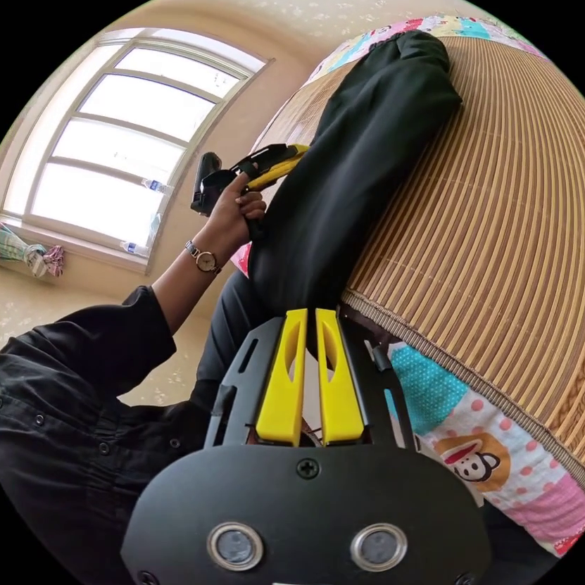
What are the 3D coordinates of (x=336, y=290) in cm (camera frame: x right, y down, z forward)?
(4.6, -0.3, 20.8)

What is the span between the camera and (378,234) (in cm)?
19.3

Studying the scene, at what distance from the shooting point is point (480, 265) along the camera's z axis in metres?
0.11

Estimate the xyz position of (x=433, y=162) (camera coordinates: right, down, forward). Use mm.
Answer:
(151, -149, 159)

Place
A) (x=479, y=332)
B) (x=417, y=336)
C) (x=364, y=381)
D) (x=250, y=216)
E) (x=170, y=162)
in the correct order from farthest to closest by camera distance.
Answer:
1. (x=170, y=162)
2. (x=250, y=216)
3. (x=417, y=336)
4. (x=479, y=332)
5. (x=364, y=381)

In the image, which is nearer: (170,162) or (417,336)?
(417,336)

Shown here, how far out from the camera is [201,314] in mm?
1693

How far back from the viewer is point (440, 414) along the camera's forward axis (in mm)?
110

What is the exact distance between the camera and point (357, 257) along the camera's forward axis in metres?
0.20

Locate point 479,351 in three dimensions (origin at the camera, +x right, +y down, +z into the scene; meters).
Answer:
(0.135, 0.039, 0.098)

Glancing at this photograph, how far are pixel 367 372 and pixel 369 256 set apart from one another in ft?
0.48

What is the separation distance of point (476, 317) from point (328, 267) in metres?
0.14

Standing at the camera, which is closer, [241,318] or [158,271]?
[241,318]

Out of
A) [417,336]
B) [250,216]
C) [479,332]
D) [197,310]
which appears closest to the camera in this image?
[479,332]

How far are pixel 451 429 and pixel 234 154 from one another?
169.1 cm

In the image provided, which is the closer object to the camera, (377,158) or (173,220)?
(377,158)

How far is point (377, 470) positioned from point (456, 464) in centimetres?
16.9

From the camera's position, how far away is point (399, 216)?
179 millimetres

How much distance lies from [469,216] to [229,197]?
0.987 feet

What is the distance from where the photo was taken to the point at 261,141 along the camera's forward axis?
0.83m

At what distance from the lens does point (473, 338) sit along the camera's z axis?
104 millimetres

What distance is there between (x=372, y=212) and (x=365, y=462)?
204 mm

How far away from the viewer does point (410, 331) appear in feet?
0.47
